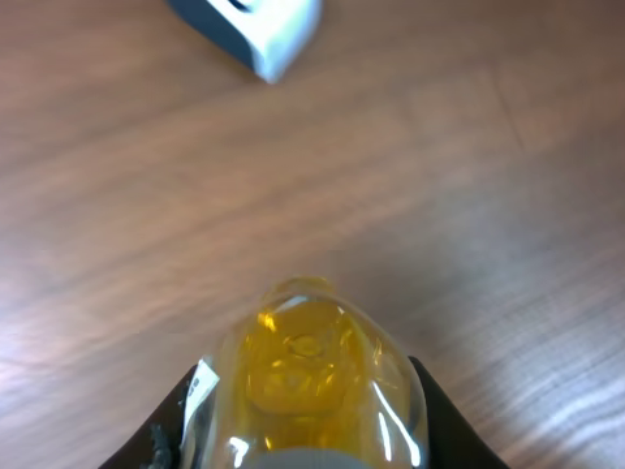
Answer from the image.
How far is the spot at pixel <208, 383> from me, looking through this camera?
7.7 centimetres

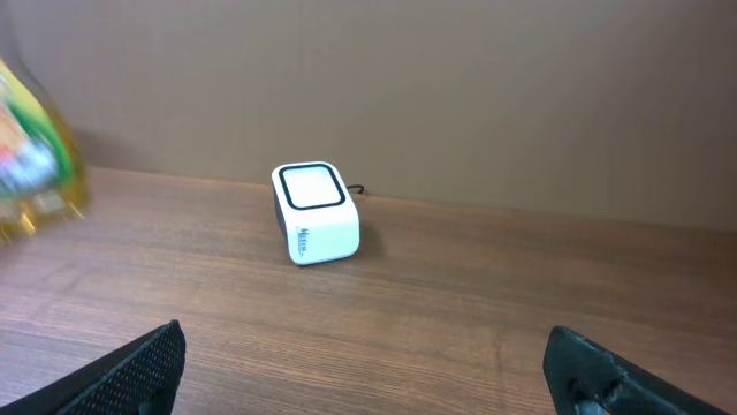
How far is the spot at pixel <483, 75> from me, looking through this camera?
53.2 centimetres

